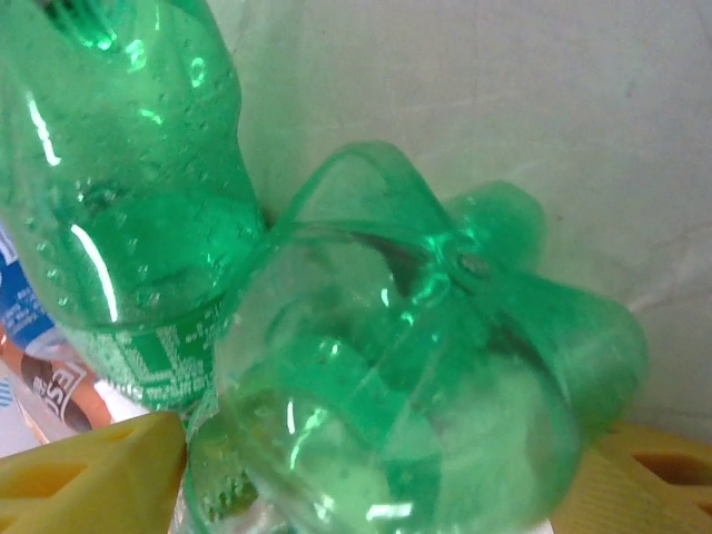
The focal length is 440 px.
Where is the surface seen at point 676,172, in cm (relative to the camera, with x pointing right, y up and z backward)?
(5.1, 1.5, -6.7)

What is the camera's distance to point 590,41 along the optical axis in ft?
0.23

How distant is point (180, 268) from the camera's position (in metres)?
0.10

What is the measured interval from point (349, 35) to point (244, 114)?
0.149ft

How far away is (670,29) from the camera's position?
6.2 cm

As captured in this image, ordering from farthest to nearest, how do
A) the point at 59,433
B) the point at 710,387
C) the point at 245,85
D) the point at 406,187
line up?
the point at 59,433 → the point at 245,85 → the point at 406,187 → the point at 710,387

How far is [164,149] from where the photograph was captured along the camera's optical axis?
0.311ft

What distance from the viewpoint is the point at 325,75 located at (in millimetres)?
105

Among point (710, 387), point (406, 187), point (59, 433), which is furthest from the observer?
point (59, 433)

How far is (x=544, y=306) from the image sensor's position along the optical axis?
8.4 centimetres

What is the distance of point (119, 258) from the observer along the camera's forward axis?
0.315ft

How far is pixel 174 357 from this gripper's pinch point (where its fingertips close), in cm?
5.0

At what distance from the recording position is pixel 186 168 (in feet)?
0.33

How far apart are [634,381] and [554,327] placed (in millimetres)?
18

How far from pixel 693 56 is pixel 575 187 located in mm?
24

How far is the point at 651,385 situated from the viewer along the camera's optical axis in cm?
8.0

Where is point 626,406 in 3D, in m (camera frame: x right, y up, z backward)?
(0.053, -0.027, -0.083)

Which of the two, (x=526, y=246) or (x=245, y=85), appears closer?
(x=526, y=246)

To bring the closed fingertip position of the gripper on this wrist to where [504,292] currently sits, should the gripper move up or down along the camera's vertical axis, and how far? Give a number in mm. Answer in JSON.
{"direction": "up", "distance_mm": 30}

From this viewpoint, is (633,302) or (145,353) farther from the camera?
(145,353)

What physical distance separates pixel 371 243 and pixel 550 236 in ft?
0.11

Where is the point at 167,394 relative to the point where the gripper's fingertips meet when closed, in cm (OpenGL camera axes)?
(-4.9, 0.3, -2.0)

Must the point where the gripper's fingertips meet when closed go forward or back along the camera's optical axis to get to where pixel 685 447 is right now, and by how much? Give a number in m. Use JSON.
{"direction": "back", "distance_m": 0.023}

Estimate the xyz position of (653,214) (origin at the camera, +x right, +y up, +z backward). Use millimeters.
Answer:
(50, 9, -71)

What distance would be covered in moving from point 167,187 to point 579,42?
0.09 meters

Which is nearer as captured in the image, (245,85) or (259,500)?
(259,500)

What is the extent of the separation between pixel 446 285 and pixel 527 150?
1.15 inches
